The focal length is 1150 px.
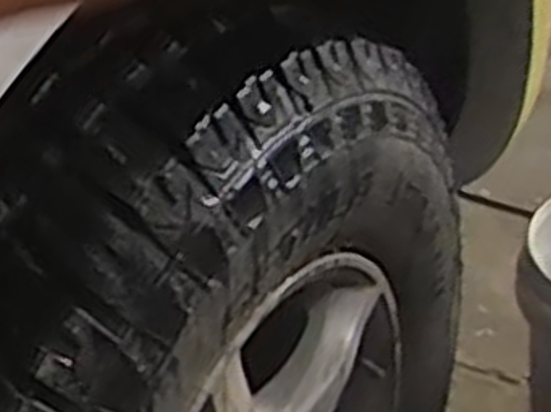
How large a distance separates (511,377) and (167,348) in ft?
3.468

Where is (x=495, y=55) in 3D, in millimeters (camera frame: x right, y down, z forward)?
(195, -133, 1021)

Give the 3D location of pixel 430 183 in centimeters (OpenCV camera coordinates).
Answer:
(11.5, -1.7, 85.0)

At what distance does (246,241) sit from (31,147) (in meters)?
0.119

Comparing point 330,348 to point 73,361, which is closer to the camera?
point 73,361

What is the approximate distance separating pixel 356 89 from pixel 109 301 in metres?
0.249

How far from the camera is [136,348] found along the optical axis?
538 millimetres

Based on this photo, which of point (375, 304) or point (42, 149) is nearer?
point (42, 149)

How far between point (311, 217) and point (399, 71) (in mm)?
171

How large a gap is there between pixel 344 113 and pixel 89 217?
0.694ft

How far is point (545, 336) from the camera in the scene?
3.421ft

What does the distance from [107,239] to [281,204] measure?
0.125 metres

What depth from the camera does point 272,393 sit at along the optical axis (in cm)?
80.3

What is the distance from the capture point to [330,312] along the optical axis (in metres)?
0.827

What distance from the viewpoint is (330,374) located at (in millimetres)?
832

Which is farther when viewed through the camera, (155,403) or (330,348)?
(330,348)

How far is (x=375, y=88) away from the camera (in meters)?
0.740

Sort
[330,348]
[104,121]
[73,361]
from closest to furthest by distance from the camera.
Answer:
[73,361]
[104,121]
[330,348]

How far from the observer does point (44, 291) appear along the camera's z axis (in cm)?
51.6

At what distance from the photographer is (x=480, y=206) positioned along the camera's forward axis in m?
1.833

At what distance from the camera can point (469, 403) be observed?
1.512 metres

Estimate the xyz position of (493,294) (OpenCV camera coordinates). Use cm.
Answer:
(31.1, 12.6, 161.8)

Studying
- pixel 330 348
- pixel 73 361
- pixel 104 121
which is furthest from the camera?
pixel 330 348
